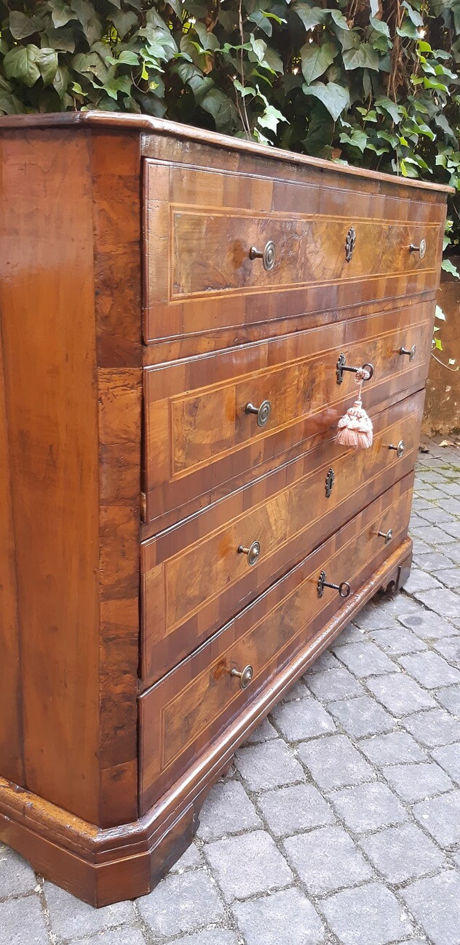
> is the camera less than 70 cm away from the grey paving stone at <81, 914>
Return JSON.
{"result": false}
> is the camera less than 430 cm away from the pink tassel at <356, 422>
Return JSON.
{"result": true}
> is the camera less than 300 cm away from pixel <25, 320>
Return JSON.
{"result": true}
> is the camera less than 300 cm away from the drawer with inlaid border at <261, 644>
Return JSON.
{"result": true}
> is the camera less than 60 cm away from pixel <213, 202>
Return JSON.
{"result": false}
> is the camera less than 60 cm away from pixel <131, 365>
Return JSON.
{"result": false}
